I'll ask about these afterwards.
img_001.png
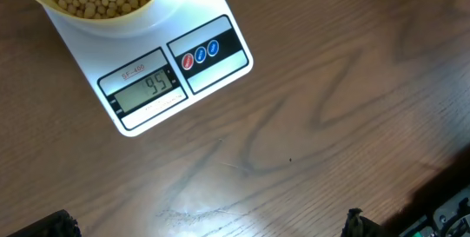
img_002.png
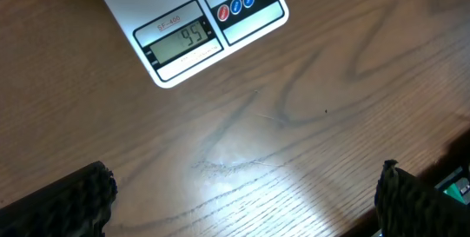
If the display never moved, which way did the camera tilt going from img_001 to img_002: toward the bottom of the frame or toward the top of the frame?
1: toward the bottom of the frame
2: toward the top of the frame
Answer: 1: toward the bottom of the frame
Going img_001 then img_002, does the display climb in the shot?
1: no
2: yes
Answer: 2: yes
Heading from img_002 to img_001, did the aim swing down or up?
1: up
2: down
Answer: 1: up
